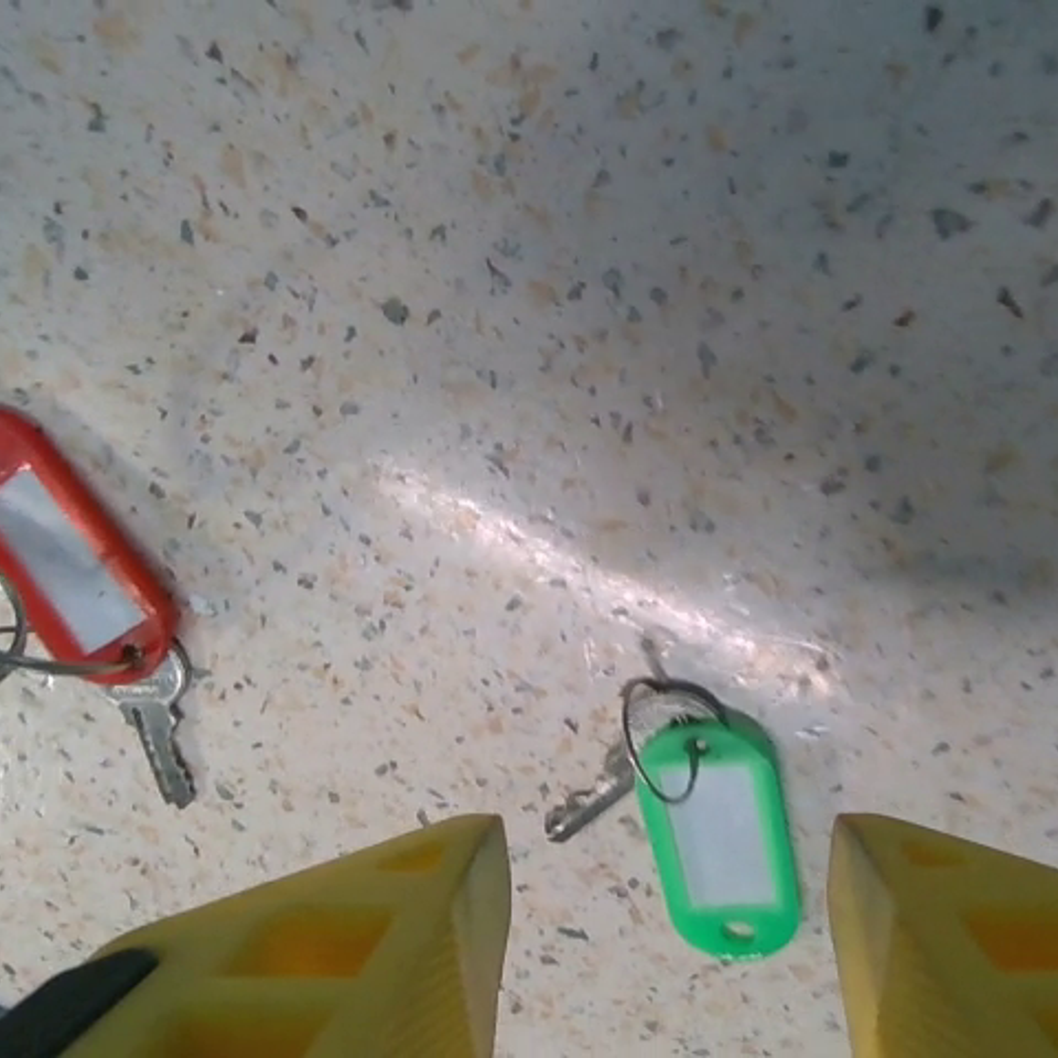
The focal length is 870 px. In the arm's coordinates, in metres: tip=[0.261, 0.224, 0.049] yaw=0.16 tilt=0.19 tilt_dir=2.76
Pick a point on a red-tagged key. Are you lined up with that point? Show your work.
Red-tagged key: at (58, 541)
Going straight down, the gripper lands at: (709, 679)
Gap right in the image ~ -0.108 m
Gap up in the image ~ 0.017 m
Image right, in the arm's axes = (cos(yaw), sin(yaw)) = (cos(0.16), sin(0.16)) = (0.987, 0.159)
Image up, in the arm's axes = (-sin(yaw), cos(yaw)) = (-0.159, 0.987)
Move = gap right * image right + gap up * image up = -0.108 * (0.987, 0.159) + 0.017 * (-0.159, 0.987) = (-0.109, 0.000) m
Goal = tip + move = (0.261, 0.224) + (-0.109, 0.000) = (0.152, 0.224) m
Distance to move = sqrt((-0.109)**2 + 0.000**2) = 0.109 m
Lined up (within 0.02 m)? 0.109 >= 0.02, so no
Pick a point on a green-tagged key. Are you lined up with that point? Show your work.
Green-tagged key: at (715, 838)
Going straight down, the gripper lands at: (709, 679)
Gap right in the image ~ 0.001 m
Gap up in the image ~ -0.029 m
Image right, in the arm's axes = (cos(yaw), sin(yaw)) = (cos(0.16), sin(0.16)) = (0.987, 0.159)
Image up, in the arm's axes = (-sin(yaw), cos(yaw)) = (-0.159, 0.987)
Move = gap right * image right + gap up * image up = 0.001 * (0.987, 0.159) + (-0.029) * (-0.159, 0.987) = (0.006, -0.028) m
Goal = tip + move = (0.261, 0.224) + (0.006, -0.028) = (0.267, 0.196) m
Distance to move = sqrt(0.006**2 + (-0.028)**2) = 0.029 m
Lined up (within 0.02 m)? 0.029 >= 0.02, so no
